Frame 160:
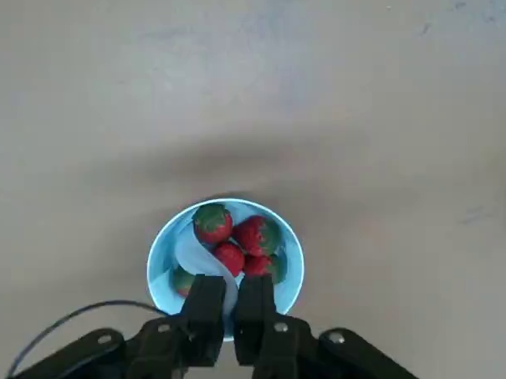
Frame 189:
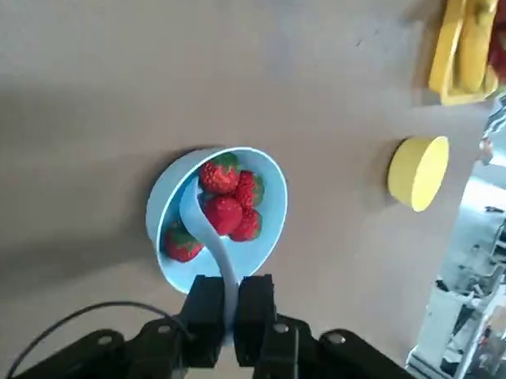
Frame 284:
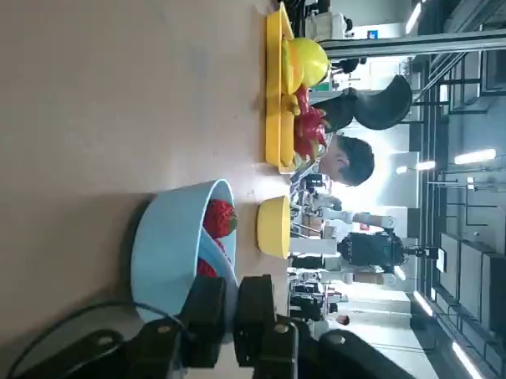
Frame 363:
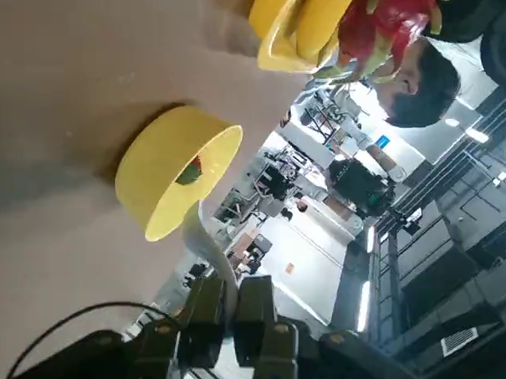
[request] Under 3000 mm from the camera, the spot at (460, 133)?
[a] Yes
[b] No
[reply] b
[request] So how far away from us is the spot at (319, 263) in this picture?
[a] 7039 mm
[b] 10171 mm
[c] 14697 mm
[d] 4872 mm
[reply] a
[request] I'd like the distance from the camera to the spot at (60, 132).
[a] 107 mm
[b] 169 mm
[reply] b
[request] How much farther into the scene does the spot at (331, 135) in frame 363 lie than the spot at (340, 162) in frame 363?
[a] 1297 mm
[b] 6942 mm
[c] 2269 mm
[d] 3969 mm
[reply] d
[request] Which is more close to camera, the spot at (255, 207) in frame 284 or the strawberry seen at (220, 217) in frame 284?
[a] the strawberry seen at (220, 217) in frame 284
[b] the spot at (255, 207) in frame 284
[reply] a
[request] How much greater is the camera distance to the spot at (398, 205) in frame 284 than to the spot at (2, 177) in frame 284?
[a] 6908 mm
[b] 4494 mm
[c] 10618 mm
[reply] a
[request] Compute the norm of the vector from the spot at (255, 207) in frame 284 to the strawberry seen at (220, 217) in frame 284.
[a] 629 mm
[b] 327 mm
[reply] b
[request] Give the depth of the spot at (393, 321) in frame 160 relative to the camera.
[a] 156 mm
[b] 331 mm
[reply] b
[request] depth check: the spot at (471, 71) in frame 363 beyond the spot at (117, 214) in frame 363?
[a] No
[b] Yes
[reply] b
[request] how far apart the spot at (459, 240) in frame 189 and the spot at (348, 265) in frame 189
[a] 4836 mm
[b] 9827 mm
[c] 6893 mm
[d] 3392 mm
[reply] a
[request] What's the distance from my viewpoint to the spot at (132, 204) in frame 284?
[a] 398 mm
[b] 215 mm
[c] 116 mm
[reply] b
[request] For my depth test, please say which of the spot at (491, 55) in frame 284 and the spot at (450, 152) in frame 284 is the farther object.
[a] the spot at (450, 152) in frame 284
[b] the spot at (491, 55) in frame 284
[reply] a
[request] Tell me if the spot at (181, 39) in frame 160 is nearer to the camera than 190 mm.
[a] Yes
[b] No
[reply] b
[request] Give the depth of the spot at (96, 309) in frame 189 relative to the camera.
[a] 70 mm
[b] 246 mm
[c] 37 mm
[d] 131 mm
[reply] b
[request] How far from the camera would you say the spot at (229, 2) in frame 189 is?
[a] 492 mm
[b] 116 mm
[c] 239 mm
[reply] c
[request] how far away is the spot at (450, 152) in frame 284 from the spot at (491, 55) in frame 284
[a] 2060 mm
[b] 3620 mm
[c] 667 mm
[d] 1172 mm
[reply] a
